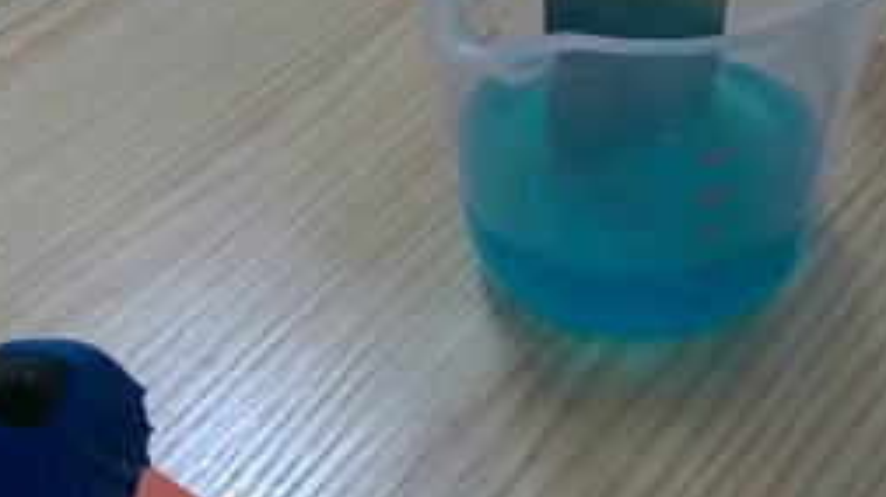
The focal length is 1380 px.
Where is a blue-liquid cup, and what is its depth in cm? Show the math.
Location: (646, 166)
Edges: (444, 87), (877, 5)
Apparent size = √((877 − 444)² + (87 − 5)²) = 441 px
Physical size ≈ 7.7 cm
Depth = focal length × physical size ÷ apparent size = 1380 × 7.7 ÷ 441 = 24.1 cm
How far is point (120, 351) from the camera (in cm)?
28.2
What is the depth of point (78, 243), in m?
0.302
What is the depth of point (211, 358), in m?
0.281
